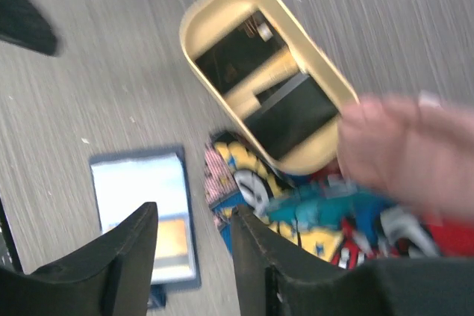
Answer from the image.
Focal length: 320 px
Q1. Check whether the comic-print cloth at (341, 222) sits less than 20 centimetres away from the jaw tips. (Y/N)
A1. Y

